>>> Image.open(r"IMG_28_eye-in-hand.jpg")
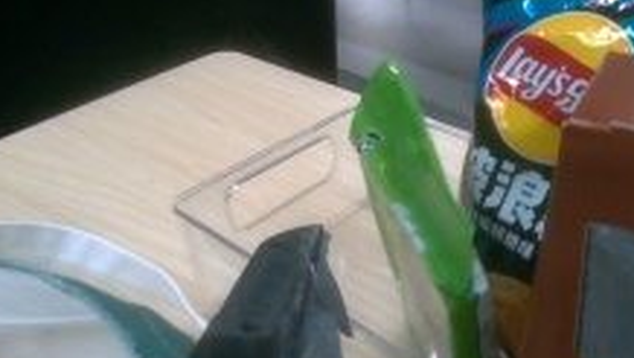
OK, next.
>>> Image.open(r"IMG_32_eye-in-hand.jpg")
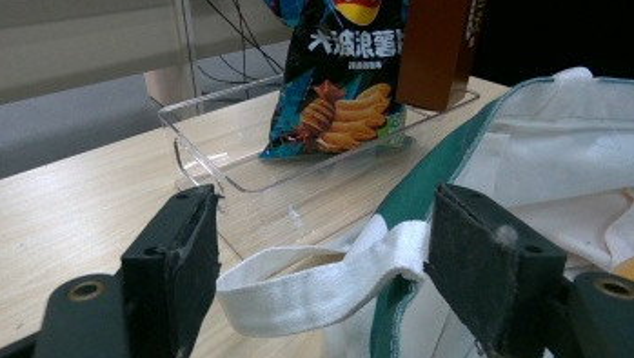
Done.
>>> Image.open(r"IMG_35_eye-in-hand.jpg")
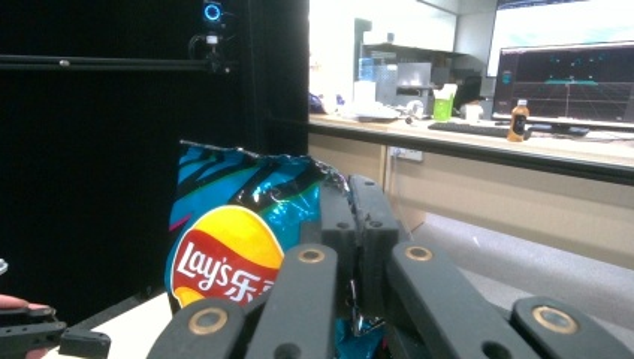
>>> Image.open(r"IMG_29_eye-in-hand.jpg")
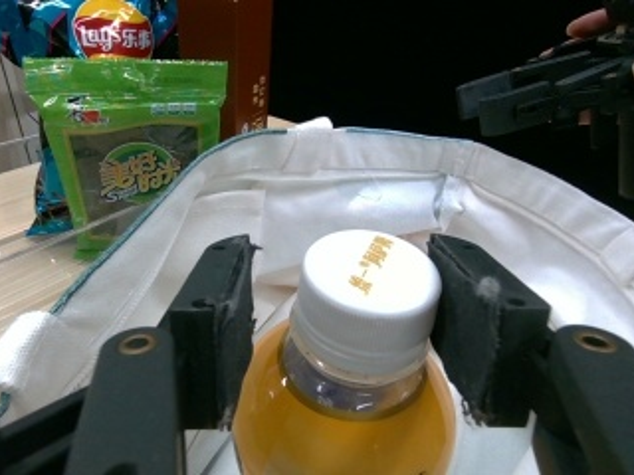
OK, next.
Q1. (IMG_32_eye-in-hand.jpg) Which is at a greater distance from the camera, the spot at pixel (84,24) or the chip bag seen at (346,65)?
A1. spot at pixel (84,24)

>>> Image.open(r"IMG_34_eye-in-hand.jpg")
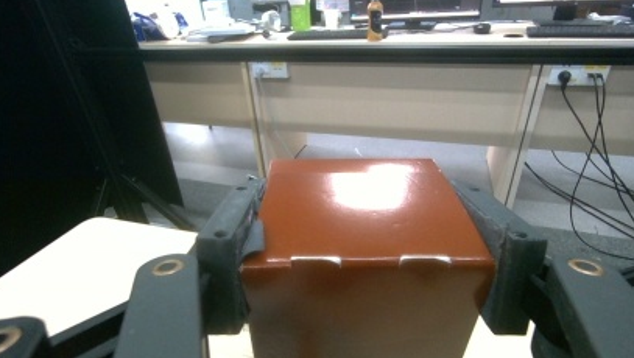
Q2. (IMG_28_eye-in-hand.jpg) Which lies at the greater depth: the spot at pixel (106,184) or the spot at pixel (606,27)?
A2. spot at pixel (106,184)

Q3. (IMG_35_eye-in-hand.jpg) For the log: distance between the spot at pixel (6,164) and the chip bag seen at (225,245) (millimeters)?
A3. 1202

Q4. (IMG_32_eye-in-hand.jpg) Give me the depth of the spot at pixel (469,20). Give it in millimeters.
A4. 320

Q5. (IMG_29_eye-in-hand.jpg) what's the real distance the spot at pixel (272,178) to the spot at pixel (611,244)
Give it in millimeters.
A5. 195

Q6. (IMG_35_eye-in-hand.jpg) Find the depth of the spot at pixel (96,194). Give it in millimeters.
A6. 1143

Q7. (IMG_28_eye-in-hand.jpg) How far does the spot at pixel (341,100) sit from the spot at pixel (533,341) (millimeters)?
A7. 418

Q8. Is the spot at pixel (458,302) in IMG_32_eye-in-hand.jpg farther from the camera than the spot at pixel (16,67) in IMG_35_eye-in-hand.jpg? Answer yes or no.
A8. No.

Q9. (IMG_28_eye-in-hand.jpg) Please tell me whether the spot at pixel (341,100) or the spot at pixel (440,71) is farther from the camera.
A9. spot at pixel (440,71)

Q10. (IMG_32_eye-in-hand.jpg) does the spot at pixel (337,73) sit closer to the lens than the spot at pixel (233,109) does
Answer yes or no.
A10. Yes.

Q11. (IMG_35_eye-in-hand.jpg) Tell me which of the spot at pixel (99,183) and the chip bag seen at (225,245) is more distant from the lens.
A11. spot at pixel (99,183)

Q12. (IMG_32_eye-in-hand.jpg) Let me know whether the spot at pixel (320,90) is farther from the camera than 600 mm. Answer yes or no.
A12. No.

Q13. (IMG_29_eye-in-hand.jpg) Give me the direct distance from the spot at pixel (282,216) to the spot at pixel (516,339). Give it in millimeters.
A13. 195

